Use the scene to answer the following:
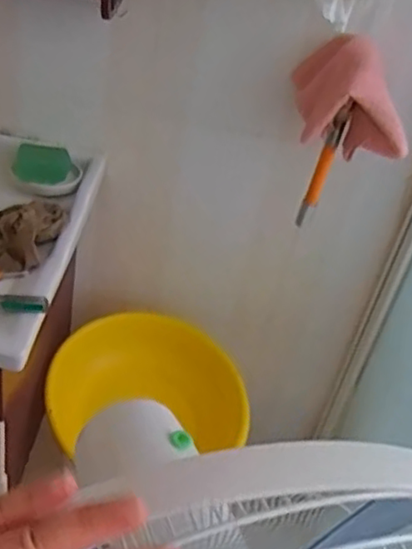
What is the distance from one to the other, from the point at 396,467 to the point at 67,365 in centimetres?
94.5

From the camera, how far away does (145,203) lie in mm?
1224

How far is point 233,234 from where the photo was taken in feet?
4.161

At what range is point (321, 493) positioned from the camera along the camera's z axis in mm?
334

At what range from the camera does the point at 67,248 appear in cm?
96.2

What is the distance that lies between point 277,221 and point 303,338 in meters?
0.245

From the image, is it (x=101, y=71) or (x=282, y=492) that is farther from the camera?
(x=101, y=71)

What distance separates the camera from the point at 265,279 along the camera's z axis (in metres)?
1.315

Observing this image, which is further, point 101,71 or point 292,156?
point 292,156

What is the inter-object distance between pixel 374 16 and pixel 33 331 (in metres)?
0.604

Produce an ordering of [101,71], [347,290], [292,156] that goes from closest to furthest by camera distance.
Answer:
[101,71] → [292,156] → [347,290]

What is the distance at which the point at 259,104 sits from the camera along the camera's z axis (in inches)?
42.85

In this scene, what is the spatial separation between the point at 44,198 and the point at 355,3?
56.2cm

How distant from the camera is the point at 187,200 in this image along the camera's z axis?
1.227m

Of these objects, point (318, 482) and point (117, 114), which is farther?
point (117, 114)

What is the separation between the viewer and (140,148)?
1.139m

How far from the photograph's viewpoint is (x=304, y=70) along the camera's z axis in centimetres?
101.7

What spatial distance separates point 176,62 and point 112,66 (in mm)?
103

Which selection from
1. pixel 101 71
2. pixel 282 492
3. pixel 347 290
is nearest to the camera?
pixel 282 492

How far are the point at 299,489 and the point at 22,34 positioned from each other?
35.09 inches

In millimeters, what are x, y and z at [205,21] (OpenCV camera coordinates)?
(0, -390, 964)

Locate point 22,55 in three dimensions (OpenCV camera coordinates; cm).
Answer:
(-30.7, -36.8, 102.2)

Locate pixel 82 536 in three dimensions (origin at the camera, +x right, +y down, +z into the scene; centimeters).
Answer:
(-5.3, 10.8, 28.3)
